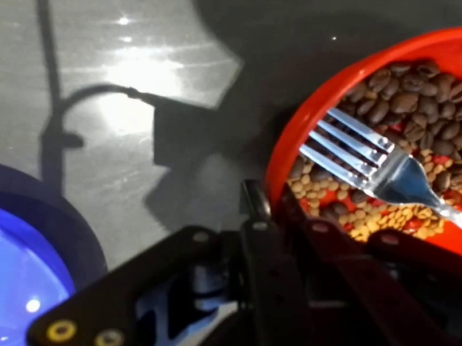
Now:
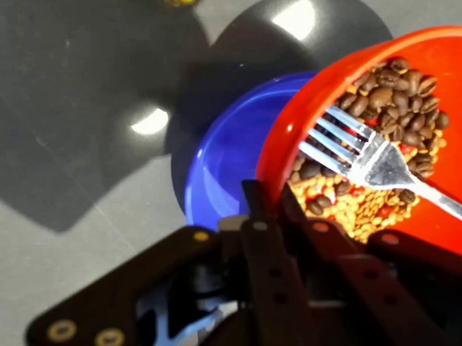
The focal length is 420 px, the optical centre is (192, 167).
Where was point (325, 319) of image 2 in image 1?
on the gripper
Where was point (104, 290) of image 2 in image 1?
on the gripper
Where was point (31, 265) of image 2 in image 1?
out of view
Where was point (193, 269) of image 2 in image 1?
on the gripper
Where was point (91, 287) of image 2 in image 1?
on the gripper
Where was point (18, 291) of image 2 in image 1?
out of view
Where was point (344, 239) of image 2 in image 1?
on the gripper
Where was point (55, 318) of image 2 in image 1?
on the gripper
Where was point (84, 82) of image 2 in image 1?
out of view
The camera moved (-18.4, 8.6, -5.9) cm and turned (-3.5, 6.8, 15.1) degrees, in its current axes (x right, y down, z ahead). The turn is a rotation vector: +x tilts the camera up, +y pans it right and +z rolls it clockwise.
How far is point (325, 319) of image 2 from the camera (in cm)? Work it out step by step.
In image 1: it moves with the camera, so can't triangulate
Estimated depth ≈ 9.2 cm
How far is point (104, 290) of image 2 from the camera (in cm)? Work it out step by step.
In image 1: it moves with the camera, so can't triangulate
Estimated depth ≈ 9.7 cm
